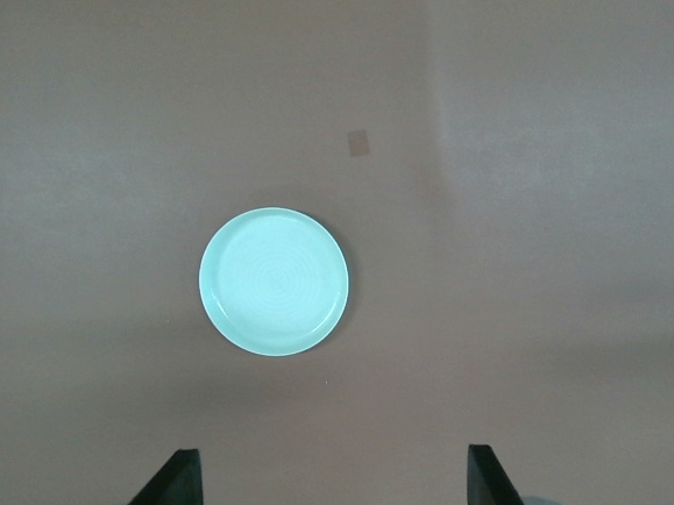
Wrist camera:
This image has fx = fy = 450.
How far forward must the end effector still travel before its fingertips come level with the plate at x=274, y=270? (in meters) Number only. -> 0.408
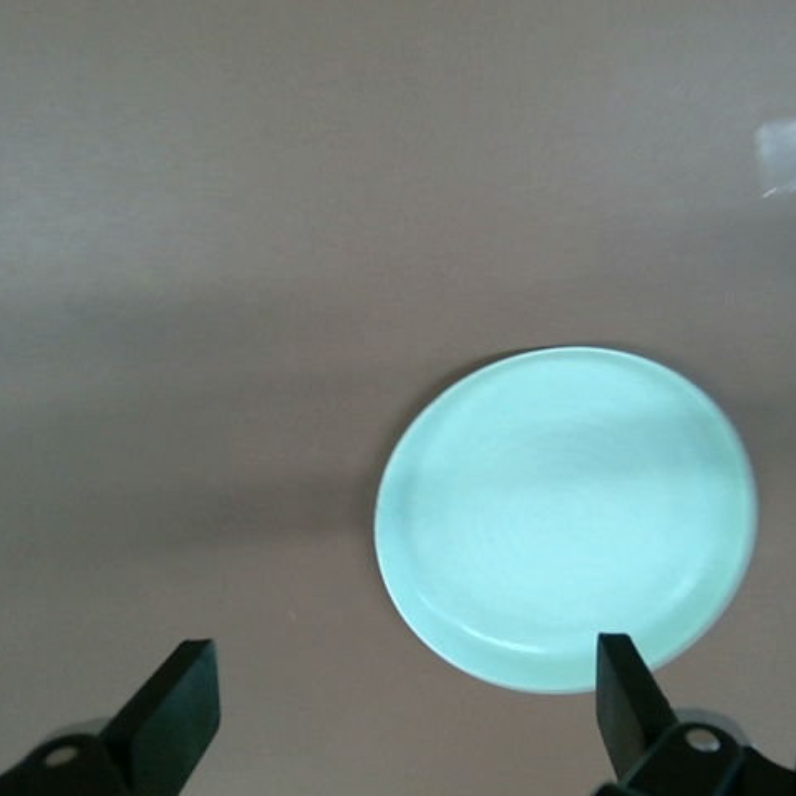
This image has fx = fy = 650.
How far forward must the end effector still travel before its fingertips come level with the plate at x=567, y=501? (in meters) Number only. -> 0.160
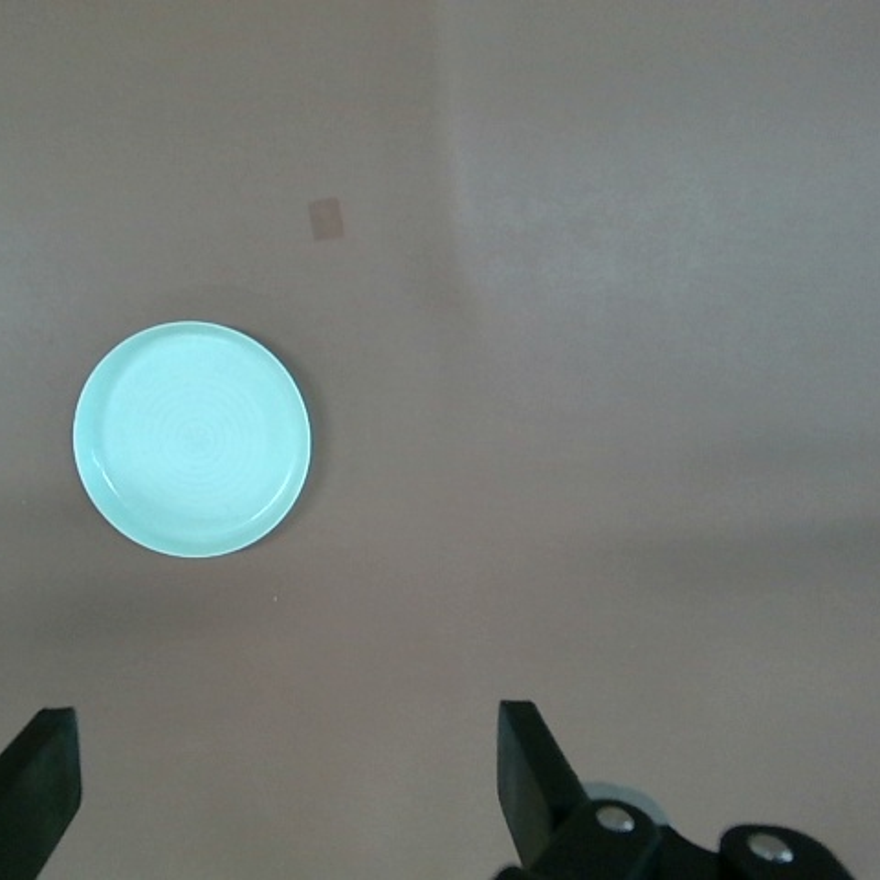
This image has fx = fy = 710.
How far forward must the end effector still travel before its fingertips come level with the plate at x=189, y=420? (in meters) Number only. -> 0.403
